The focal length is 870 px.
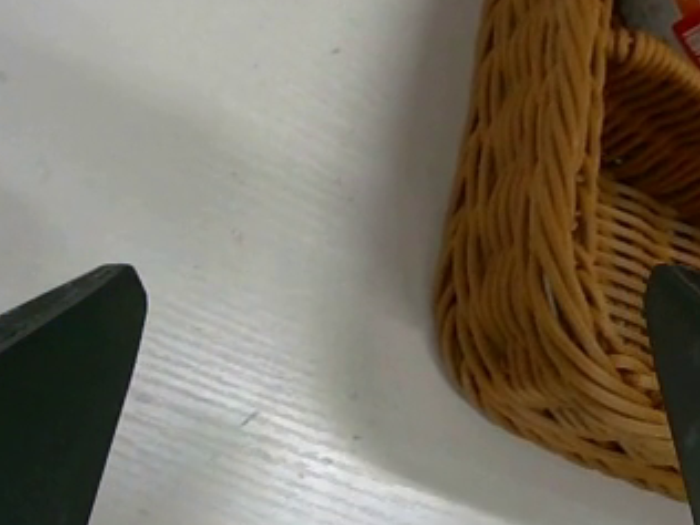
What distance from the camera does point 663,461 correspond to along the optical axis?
0.748 ft

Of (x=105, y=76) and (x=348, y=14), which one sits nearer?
(x=105, y=76)

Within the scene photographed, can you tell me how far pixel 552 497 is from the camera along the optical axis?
10.00 inches

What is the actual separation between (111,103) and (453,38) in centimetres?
11.9

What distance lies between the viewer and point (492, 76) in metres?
0.26

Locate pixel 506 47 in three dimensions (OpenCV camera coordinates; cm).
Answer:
(4.9, -6.8, 26.5)

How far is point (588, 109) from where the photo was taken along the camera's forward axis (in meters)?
0.21

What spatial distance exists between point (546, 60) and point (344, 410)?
4.29 inches

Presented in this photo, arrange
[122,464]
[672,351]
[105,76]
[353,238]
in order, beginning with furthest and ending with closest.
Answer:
[353,238], [105,76], [122,464], [672,351]

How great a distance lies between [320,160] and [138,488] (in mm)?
98

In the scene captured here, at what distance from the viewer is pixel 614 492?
266 millimetres

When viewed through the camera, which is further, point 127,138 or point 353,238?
point 353,238

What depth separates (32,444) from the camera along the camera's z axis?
0.381 ft

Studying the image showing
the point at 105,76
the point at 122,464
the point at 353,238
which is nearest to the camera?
the point at 122,464

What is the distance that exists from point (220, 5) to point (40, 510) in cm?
16.2

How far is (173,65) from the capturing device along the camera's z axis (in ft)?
0.76

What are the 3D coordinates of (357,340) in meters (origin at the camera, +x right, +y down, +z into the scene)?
(0.002, 0.020, 0.236)

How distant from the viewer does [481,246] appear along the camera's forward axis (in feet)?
0.78

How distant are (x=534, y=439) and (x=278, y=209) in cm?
9.8

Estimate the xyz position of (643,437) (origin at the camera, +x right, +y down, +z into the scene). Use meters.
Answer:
(0.068, 0.040, 0.199)

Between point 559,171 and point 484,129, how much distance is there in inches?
2.33

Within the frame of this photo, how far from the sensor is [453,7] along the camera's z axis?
28.7cm
